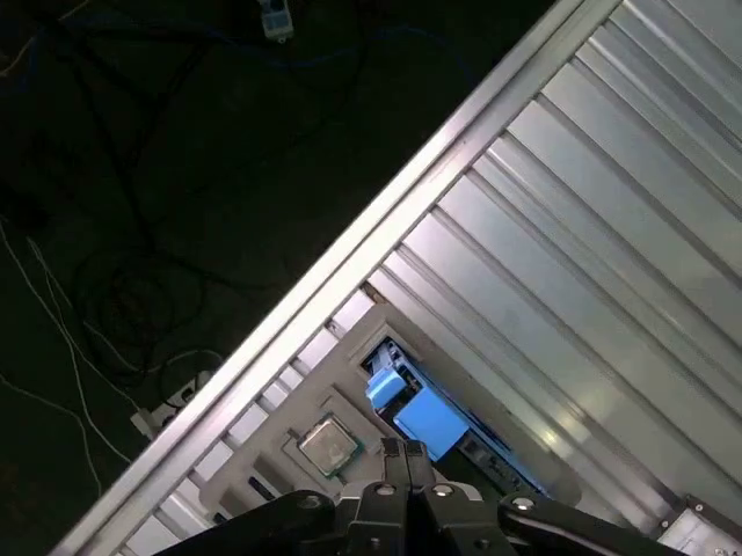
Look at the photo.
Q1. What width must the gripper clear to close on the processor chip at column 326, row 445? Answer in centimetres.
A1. 3.7 centimetres

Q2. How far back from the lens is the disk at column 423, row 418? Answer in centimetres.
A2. 19.4 centimetres

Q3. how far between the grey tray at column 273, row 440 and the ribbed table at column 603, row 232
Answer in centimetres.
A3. 29.9 centimetres

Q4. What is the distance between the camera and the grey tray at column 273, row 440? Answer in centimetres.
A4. 34.4 centimetres

